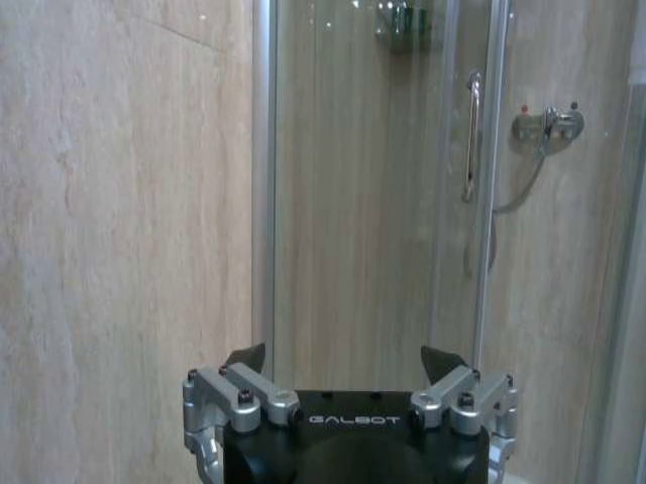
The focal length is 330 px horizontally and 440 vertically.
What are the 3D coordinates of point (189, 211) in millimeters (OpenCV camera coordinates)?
(-242, -46, 577)

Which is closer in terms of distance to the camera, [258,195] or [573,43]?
[258,195]

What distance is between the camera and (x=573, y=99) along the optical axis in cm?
107.0

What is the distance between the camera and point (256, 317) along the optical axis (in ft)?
2.399

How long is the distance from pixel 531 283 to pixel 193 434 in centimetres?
127.7

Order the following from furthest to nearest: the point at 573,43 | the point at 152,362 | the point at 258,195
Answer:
the point at 573,43 → the point at 258,195 → the point at 152,362

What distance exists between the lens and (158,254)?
53.7 centimetres

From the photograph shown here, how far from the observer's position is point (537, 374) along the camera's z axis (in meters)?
1.167

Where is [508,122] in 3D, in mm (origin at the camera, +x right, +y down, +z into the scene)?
(637, -327, 1160)

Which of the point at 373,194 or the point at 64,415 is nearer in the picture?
the point at 64,415

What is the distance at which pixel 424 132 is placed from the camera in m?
0.558

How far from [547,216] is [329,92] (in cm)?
90.9

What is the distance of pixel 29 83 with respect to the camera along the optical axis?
1.257ft

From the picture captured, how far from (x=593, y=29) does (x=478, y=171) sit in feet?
2.860

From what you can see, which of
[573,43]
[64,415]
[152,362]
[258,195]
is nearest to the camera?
[64,415]

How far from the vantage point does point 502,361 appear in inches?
46.57

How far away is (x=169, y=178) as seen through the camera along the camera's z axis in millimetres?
540

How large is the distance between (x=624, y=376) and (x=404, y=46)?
1.081m

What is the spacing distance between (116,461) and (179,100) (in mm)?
443

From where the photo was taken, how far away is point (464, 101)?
0.522 metres

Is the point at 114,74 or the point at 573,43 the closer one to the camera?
the point at 114,74

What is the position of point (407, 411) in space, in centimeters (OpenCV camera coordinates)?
(3.1, 4.9, 12.9)

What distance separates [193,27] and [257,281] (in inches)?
14.99
